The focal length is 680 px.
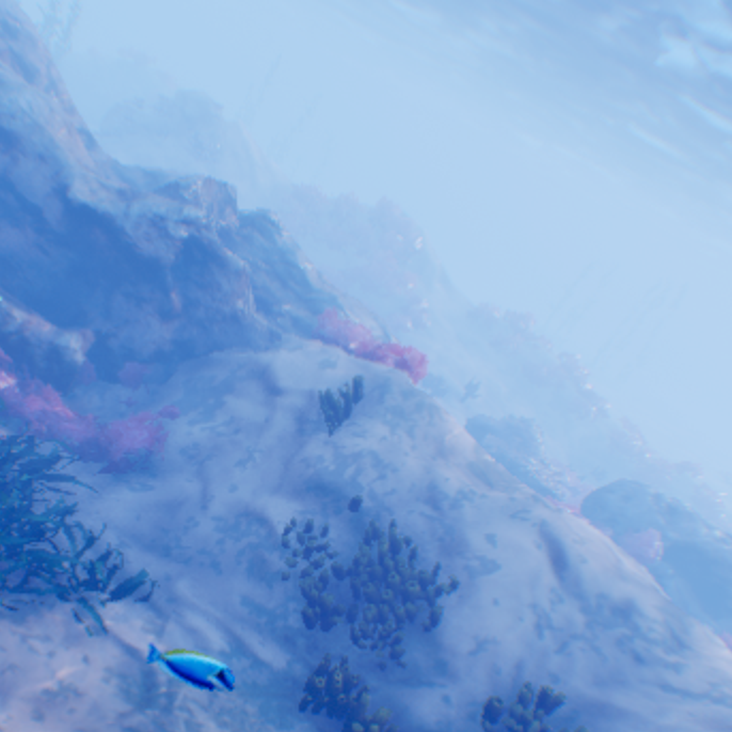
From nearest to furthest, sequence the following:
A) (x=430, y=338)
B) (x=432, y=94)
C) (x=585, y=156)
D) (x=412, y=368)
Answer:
1. (x=412, y=368)
2. (x=430, y=338)
3. (x=585, y=156)
4. (x=432, y=94)

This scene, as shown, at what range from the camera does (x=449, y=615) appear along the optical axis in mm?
9786

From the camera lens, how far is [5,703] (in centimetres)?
616

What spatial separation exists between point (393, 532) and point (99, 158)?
13.3 meters

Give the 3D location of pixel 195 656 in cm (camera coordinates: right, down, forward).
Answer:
(-92, 158, 341)

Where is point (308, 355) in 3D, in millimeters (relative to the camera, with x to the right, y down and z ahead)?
(-1154, -121, 13249)

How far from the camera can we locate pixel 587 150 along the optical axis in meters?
54.2

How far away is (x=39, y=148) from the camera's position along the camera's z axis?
42.4 ft

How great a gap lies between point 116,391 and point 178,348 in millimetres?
1553

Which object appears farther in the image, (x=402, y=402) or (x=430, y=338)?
(x=430, y=338)

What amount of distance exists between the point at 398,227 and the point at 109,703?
99.6 ft

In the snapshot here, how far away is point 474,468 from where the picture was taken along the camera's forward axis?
12132 mm

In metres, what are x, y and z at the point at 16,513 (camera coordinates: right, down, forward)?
(-4.88, 2.04, 8.71)

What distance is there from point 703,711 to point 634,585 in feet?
7.11

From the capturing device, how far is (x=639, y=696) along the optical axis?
891 cm

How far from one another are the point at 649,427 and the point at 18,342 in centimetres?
4513

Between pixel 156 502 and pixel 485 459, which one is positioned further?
pixel 485 459

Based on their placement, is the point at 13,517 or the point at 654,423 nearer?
the point at 13,517

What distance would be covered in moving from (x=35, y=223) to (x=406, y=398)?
764cm

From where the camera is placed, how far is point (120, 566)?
9.36 metres

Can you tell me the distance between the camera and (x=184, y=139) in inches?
1270

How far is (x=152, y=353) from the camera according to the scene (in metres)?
13.1

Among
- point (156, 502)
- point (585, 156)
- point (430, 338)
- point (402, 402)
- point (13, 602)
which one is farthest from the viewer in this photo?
point (585, 156)
